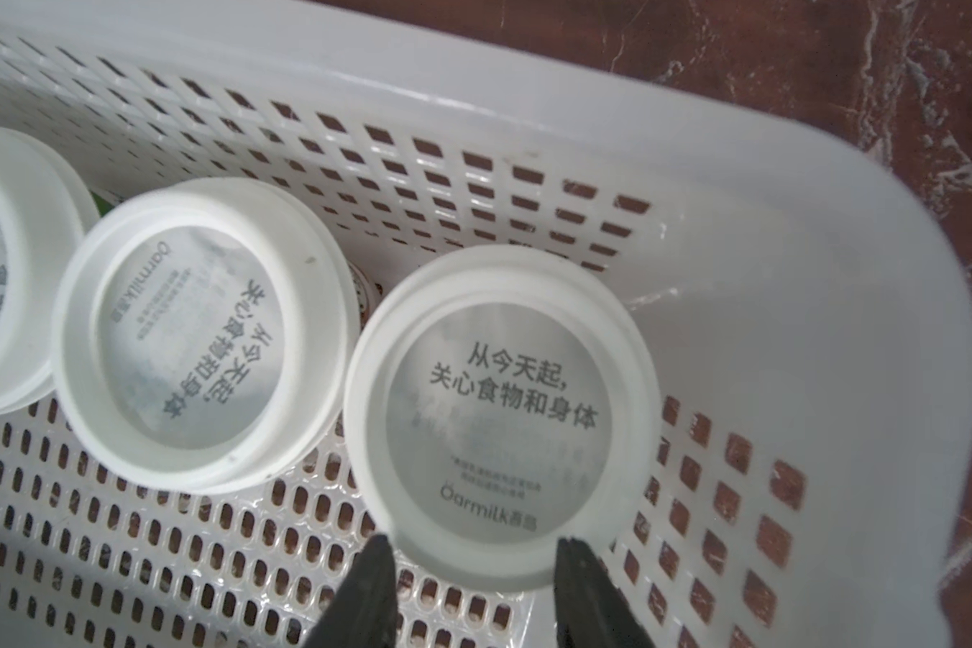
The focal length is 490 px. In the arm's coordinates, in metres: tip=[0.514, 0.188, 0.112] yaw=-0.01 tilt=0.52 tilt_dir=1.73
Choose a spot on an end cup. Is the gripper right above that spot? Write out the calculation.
End cup: at (502, 420)
Spot straight below the gripper: (475, 556)
Error right in the picture ≈ 0.005 m
Error up in the picture ≈ 0.024 m
Picture right, in the arm's axes = (cos(yaw), sin(yaw)) = (cos(-0.01), sin(-0.01)) = (1.000, -0.010)
Picture up, in the arm's axes = (-sin(yaw), cos(yaw)) = (0.010, 1.000)
Move = error right × picture right + error up × picture up = 0.005 × (1.000, -0.010) + 0.024 × (0.010, 1.000) = (0.005, 0.024) m
Goal = tip + move = (0.514, 0.188) + (0.005, 0.024) = (0.519, 0.212) m
Distance to move = √(0.005² + 0.024²) = 0.025 m
Lined up (within 0.02 m)? 0.025 ≥ 0.02, so no
